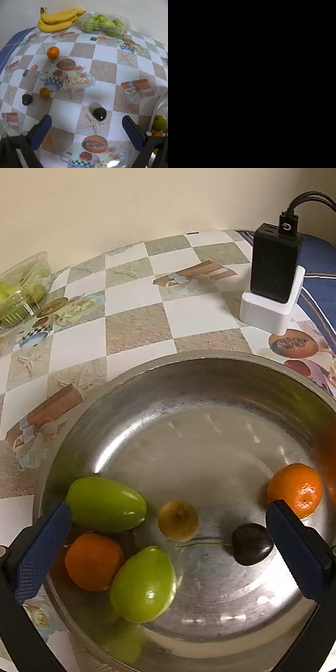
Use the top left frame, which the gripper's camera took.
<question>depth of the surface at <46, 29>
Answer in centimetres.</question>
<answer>28.8</answer>
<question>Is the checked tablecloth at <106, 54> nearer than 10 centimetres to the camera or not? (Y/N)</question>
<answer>N</answer>
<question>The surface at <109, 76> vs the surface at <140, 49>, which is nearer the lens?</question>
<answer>surface at <109, 76></answer>
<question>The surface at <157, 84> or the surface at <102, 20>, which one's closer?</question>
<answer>surface at <157, 84></answer>
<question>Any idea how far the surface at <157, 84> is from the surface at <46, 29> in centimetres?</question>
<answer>46.0</answer>
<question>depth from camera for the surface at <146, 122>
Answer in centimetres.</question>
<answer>14.3</answer>
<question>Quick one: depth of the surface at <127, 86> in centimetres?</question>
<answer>18.3</answer>
